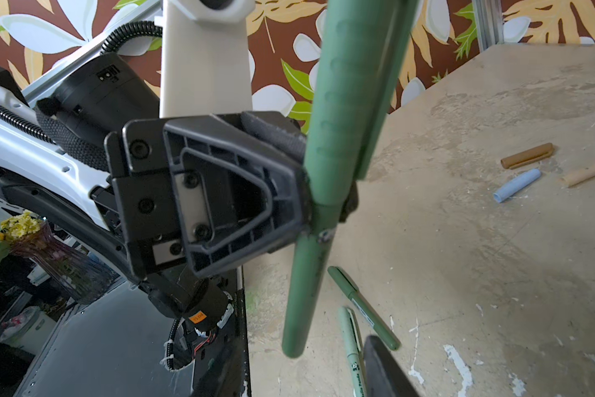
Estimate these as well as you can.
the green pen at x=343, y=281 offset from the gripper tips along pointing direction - 22.1 cm
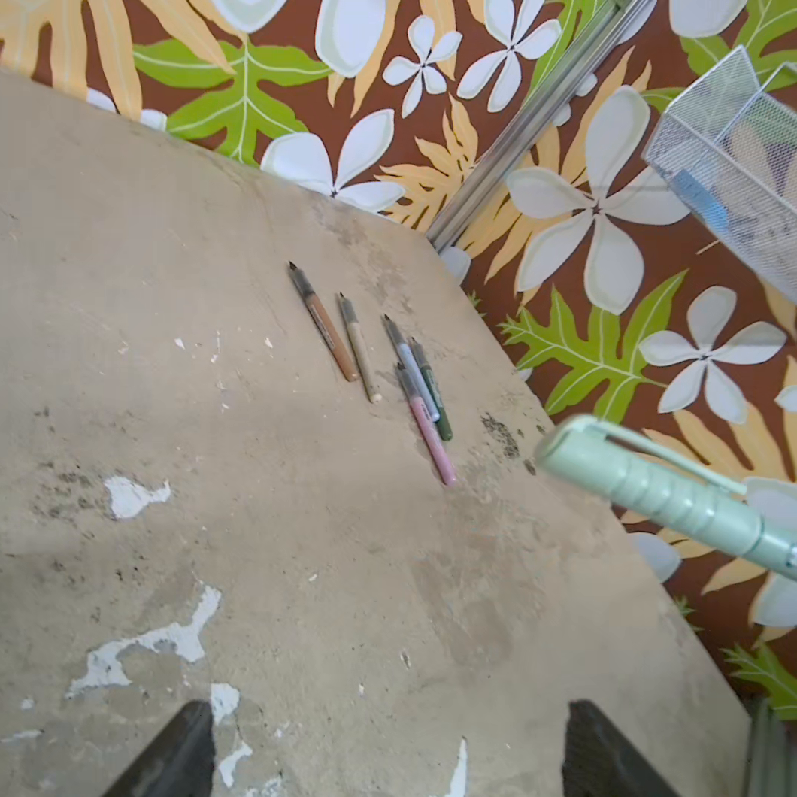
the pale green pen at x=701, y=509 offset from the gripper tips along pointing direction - 4.3 cm
